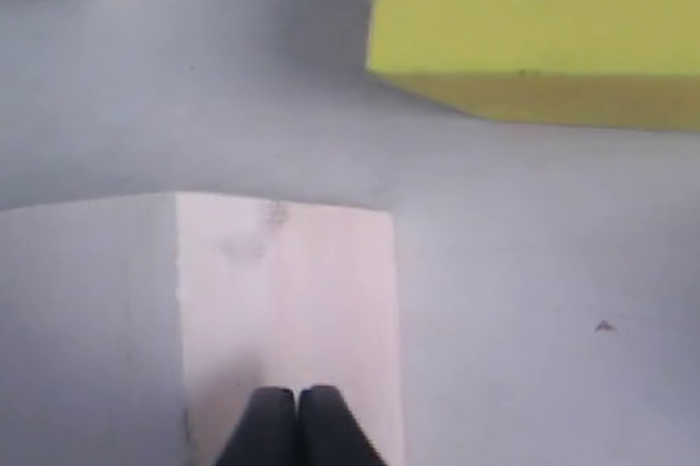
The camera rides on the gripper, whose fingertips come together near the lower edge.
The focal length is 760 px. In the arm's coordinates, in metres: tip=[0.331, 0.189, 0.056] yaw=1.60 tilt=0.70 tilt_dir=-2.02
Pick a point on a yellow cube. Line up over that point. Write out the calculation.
Yellow cube: pixel (592, 8)
Going straight down, the gripper lands at: (474, 366)
Error right in the picture ≈ 0.038 m
Error up in the picture ≈ 0.067 m
Picture right, in the arm's axes = (cos(yaw), sin(yaw)) = (cos(1.60), sin(1.60)) = (-0.029, 1.000)
Picture up, in the arm's axes = (-sin(yaw), cos(yaw)) = (-1.000, -0.029)
Move = error right × picture right + error up × picture up = 0.038 × (-0.029, 1.000) + 0.067 × (-1.000, -0.029) = (-0.068, 0.036) m
Goal = tip + move = (0.331, 0.189) + (-0.068, 0.036) = (0.263, 0.225) m
Distance to move = √((-0.068)² + 0.036²) = 0.077 m
Lined up before the move (within 0.02 m)? 0.077 ≥ 0.02, so no
